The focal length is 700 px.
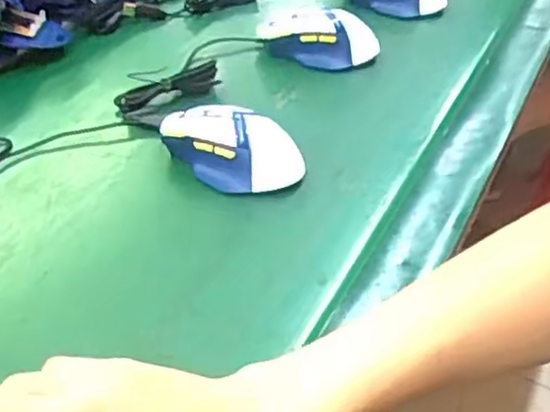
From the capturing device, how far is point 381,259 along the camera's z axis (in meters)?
0.488

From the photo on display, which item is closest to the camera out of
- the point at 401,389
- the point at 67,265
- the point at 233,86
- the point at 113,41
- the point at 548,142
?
the point at 401,389

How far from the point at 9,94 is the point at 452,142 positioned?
39.9cm

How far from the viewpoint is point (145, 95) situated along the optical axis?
2.002ft

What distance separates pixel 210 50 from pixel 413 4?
0.815ft

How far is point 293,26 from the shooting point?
69.6 centimetres

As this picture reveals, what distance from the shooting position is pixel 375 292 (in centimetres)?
46.4

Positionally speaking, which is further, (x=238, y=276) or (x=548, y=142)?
(x=548, y=142)

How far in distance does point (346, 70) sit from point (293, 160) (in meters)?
0.176

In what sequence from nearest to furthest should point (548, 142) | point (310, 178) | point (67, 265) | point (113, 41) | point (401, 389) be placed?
point (401, 389), point (67, 265), point (310, 178), point (113, 41), point (548, 142)

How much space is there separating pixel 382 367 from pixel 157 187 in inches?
11.08

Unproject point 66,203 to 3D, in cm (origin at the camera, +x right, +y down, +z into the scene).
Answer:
(-15.9, -0.2, 53.5)

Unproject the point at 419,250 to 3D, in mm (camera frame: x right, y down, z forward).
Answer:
(103, 32, 496)

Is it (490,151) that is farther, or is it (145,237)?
(490,151)

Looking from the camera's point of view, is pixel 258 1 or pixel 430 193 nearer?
pixel 430 193

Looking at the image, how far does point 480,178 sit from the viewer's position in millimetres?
555

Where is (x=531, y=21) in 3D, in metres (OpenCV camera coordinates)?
(0.289, -0.208, 0.795)

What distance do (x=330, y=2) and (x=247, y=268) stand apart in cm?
42.2

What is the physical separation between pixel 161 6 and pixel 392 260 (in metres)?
0.425

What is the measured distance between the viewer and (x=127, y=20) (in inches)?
29.09

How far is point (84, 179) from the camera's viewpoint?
1.810ft

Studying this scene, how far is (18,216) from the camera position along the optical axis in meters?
0.509

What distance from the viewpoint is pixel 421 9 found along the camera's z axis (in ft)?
2.603
